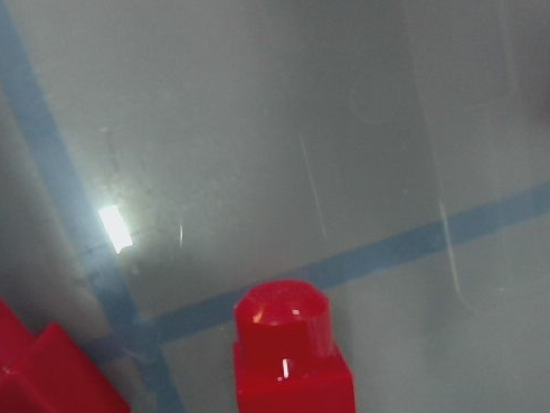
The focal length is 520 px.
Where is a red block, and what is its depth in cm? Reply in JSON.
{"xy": [294, 379], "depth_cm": 13.4}
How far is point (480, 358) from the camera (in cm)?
18.0
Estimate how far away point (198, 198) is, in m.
0.156
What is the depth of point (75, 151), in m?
0.150
